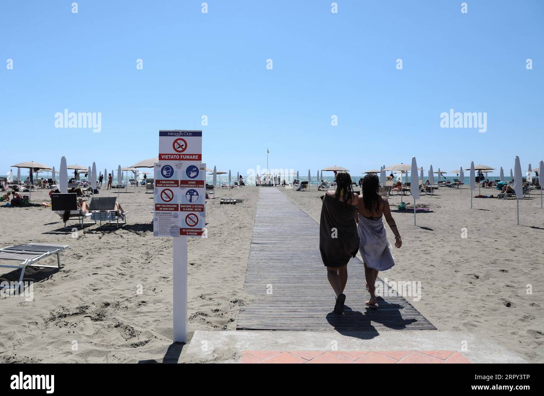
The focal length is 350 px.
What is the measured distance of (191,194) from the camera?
122 inches

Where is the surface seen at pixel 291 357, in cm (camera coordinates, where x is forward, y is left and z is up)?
(278, -15, -127)

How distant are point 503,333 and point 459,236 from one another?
19.9 feet

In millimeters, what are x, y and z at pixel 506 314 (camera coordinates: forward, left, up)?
(3971, -2662, -1319)

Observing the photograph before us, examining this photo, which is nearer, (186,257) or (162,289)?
(186,257)

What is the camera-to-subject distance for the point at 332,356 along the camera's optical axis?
2.79 meters

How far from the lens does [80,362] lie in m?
2.79

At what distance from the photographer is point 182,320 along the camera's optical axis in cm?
314

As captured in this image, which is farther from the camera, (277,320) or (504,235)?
(504,235)

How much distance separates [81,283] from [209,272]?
1.88m

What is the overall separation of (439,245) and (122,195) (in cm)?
2211

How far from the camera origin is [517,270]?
5768mm

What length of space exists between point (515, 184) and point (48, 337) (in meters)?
12.9

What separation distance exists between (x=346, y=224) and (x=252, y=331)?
4.87 feet

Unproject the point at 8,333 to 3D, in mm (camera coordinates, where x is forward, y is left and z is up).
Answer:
(3293, 2493, -1287)

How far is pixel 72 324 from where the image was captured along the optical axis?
3561 millimetres

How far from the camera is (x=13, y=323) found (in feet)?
11.6

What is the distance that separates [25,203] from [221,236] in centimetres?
1060

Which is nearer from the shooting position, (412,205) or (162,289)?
(162,289)

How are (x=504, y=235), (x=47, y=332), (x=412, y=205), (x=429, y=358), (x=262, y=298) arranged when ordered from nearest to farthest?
(x=429, y=358) → (x=47, y=332) → (x=262, y=298) → (x=504, y=235) → (x=412, y=205)

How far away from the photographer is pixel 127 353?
2.97 m

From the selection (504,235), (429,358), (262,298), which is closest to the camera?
(429,358)
